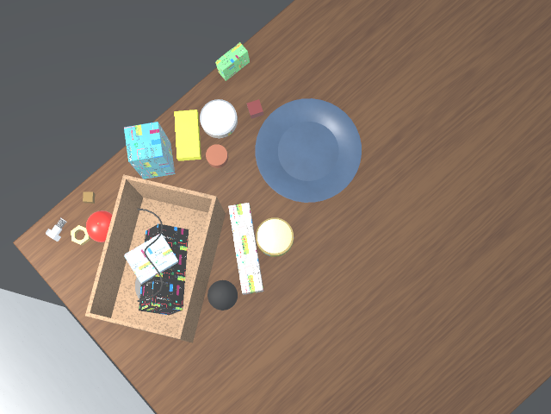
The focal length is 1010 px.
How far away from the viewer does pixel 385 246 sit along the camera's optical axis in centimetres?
226.9

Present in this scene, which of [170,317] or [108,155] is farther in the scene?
[108,155]

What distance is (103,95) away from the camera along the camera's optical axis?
10.947ft

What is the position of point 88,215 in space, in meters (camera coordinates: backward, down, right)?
(-2.305, 0.019, -0.428)

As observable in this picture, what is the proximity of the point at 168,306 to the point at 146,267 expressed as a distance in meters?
0.095

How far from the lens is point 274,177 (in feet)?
7.521

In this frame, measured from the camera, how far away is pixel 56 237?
7.459 feet

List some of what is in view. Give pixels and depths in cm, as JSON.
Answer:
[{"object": "cube", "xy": [255, 109], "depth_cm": 230.2}, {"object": "block", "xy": [188, 134], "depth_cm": 229.7}]

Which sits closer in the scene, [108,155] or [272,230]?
[272,230]

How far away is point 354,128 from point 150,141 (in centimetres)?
47.9

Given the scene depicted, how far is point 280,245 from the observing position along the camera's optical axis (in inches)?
88.29

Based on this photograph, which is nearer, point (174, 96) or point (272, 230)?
point (272, 230)

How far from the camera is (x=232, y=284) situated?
2224 millimetres

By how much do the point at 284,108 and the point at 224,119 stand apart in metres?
0.142

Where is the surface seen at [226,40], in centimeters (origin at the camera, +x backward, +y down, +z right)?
(-335.3, -55.1, -16.2)

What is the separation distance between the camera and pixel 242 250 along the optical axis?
223.9cm

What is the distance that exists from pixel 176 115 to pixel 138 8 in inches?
46.95

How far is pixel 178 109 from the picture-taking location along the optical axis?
233.9cm
